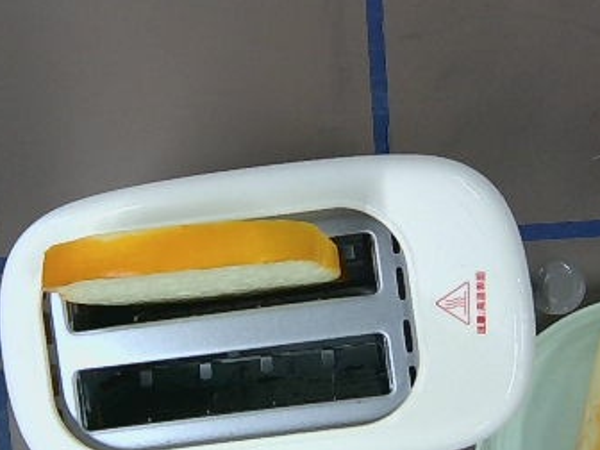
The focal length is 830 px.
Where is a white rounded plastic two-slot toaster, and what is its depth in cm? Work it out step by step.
Position in the image: (397, 361)
Opposite edges: (4, 355), (531, 291)
Size in the image = sqrt((531 - 4)**2 + (355 - 291)**2) = 531 px
Real size ~ 21.8 cm
Distance from the camera = focal length * real size / size in the image = 830 * 21.8 / 531 = 34.1 cm
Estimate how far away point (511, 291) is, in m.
0.33
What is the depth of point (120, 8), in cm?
49.3
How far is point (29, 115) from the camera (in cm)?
49.9
